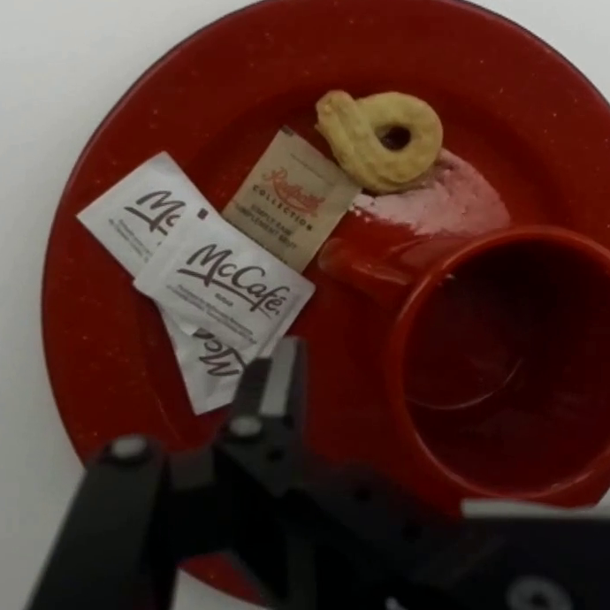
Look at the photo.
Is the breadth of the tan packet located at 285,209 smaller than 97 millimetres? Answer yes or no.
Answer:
Yes.
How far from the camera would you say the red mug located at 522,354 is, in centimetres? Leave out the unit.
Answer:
28.9
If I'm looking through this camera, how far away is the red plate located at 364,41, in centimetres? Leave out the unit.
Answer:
26.0
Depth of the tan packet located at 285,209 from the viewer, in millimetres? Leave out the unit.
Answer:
271
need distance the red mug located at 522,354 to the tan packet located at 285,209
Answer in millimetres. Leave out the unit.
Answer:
122
